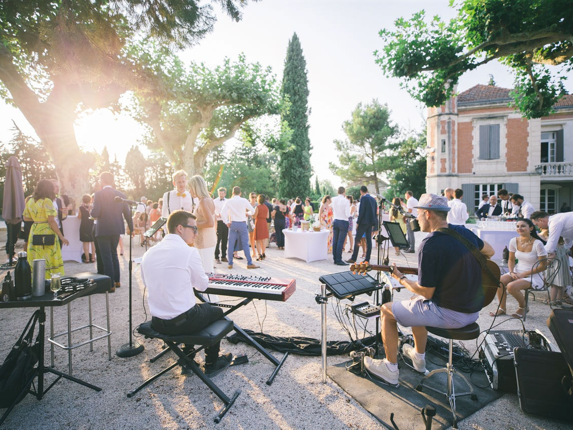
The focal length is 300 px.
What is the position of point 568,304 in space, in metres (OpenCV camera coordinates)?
(4.58, 1.46, 4.85)

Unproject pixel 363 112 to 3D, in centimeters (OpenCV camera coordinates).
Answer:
(710, -945, 2758)

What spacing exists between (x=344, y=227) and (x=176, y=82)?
10535 millimetres

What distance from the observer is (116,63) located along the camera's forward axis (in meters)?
3.98

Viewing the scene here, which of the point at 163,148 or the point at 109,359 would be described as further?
the point at 163,148

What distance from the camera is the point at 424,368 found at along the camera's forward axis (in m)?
2.97

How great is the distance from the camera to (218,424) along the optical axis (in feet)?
7.66

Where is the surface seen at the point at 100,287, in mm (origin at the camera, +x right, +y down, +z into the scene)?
(-1937, 754, 3140)

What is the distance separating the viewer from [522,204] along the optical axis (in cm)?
789

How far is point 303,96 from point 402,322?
27.4 meters

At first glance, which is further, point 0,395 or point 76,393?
point 76,393

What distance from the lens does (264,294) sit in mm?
2986

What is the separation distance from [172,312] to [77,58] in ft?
9.67

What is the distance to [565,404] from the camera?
2354 millimetres

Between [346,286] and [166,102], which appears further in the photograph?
[166,102]

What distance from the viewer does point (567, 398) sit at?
2.34 meters

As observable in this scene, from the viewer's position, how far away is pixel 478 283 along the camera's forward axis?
7.98ft

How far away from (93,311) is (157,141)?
14469 millimetres

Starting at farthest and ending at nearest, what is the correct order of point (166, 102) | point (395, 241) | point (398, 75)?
1. point (166, 102)
2. point (398, 75)
3. point (395, 241)

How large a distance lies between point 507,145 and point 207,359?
73.3 ft

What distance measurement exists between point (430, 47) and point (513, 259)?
16.9 feet

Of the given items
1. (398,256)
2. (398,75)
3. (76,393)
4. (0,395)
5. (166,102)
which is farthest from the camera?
(166,102)

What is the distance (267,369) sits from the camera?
123 inches
